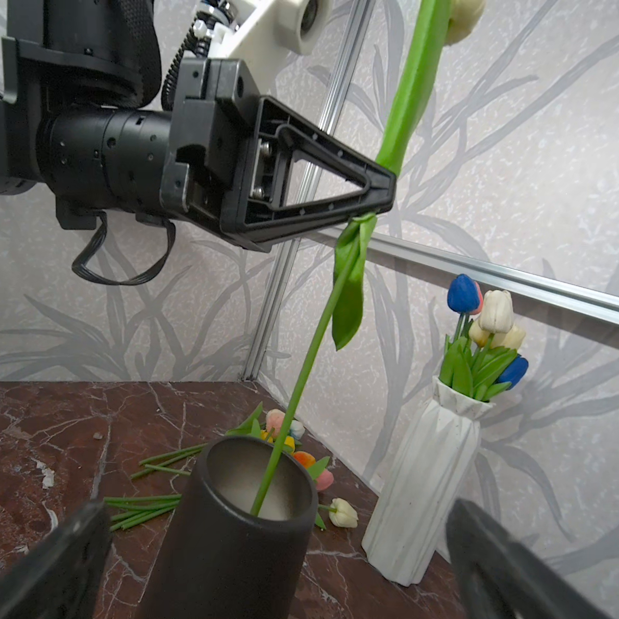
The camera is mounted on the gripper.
Want the tulip near (493,320) farther from the image centre? Push it from which side, right or left?
A) right
B) left
-> B) left
Reading across the image the way English is read, which one comes earlier, the long thin green stem near (355,252) or the black vase near (226,571)?
A) the black vase
B) the long thin green stem
-> A) the black vase
To tow the tulip near (493,320) closer to the centre of the photo, which side of it should the rope be tied to, left or right?
A) left
B) right
-> A) left
Rotate this image 180 degrees: would the long thin green stem near (355,252) then appear higher than the white ribbed vase near (434,459)?
A) no
B) yes
-> A) no
Because of the white ribbed vase near (434,459), which side of the frame is the risky lane, right or left?
A) right
B) left
-> A) right
Of the two upright gridlines in a rule-of-thirds overlay, which one, left or right, is more distant from the white ribbed vase near (434,459)?
A) left
B) right
-> A) left
